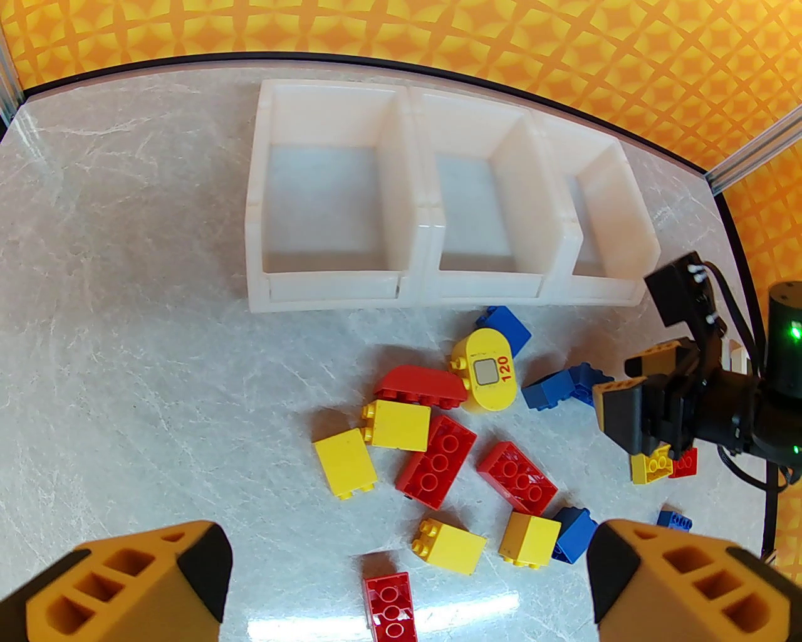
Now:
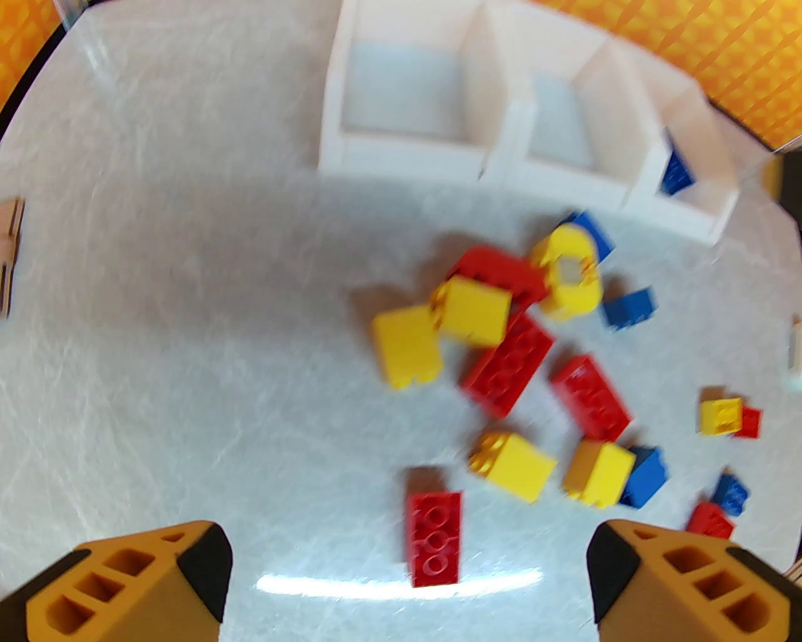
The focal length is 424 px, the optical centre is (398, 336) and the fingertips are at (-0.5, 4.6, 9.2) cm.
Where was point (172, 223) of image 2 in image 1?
[128, 360]
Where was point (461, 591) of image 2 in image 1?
out of view
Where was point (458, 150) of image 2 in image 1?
[374, 274]
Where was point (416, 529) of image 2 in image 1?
[373, 606]
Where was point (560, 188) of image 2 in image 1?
[474, 289]
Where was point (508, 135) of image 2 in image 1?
[419, 255]
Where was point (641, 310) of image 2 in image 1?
[560, 392]
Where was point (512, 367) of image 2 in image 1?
[440, 466]
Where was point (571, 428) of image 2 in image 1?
[501, 504]
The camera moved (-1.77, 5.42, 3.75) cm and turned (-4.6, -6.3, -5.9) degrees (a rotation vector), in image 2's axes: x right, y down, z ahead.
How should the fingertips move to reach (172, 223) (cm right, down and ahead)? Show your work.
In image 1: (128, 360)
Lens distortion: too large to triangulate
Estimated depth ≈ 25.3 cm
Right of the camera ≈ -15.8 cm
Down from the camera ≈ -7.9 cm
From the fingertips = (right, down, depth) - fingertips = (-15.8, -7.9, 25.3) - (-0.5, 4.6, 9.2) = (-15.3, -12.5, 16.1) cm
Between the fingers? no
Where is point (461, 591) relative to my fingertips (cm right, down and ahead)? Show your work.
In image 1: out of view, so can't triangulate
Estimated depth ≈ 24.8 cm
Right of the camera ≈ 4.3 cm
Down from the camera ≈ 17.6 cm
From the fingertips = (right, down, depth) - fingertips = (4.3, 17.6, 24.8) - (-0.5, 4.6, 9.2) = (4.8, 13.0, 15.6) cm
Between the fingers? no
